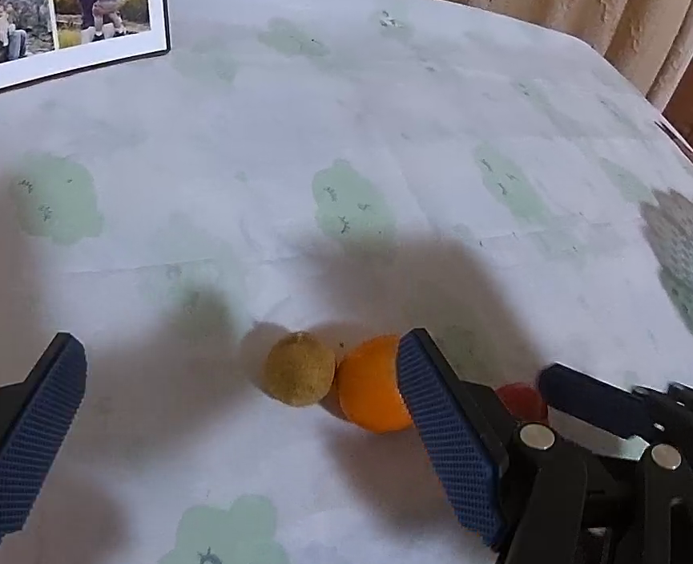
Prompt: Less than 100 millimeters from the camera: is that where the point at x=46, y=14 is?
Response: No

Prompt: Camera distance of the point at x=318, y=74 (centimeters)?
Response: The estimated depth of the point at x=318, y=74 from the camera is 33.6 centimeters.

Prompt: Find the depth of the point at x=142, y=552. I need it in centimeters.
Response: From the viewpoint of this photo, the point at x=142, y=552 is 13.7 centimeters away.

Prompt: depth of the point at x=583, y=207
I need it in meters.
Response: In this image, the depth of the point at x=583, y=207 is roughly 0.331 meters.

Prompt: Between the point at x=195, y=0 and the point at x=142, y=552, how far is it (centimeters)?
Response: As the crow flies, the point at x=142, y=552 to the point at x=195, y=0 is 39.2 centimeters.

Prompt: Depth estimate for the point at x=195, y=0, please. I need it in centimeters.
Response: The point at x=195, y=0 sits 34.6 centimeters from the camera.

